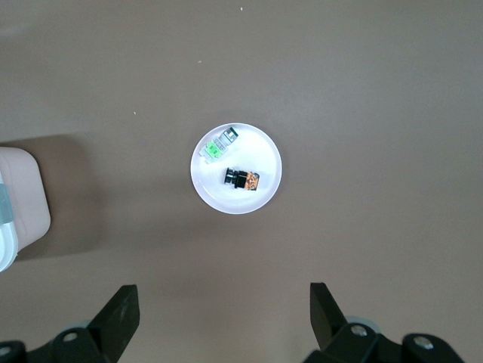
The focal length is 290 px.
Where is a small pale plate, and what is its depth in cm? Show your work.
Position in the image: (257, 148)
Edge pixels: (203, 136), (268, 200)
Size in the image = √((268 - 203)² + (200 - 136)²) = 91 px
True size ≈ 18.5 cm
Distance = focal length × true size / size in the image = 290 × 18.5 / 91 = 59.0 cm
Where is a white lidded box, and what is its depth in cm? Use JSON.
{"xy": [19, 200], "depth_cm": 51.9}
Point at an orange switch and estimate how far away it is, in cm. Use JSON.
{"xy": [242, 179], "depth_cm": 58.4}
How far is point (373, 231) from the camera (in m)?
0.627
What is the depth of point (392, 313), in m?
0.655
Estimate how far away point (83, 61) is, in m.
0.581
